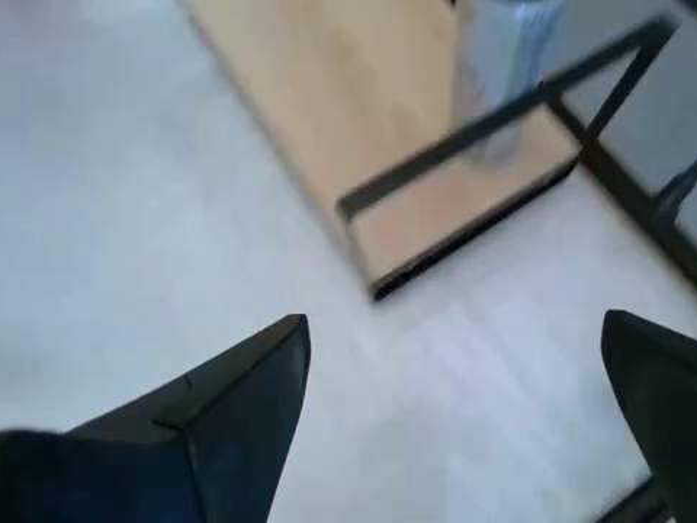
The lateral move that lines the hand up with the canned beverage at (504, 26) is 3.5 cm right.
In the gripper's forward direction, the gap from the tips to the canned beverage at (504, 26) measures 16.7 cm.
Relative to the jaws and in their own frame, the board at (339, 66) is 7.6 cm left, 6.9 cm up and 34.2 cm forward.
Going by the hand-eye camera, the hand must shift toward the canned beverage at (504, 26) up.
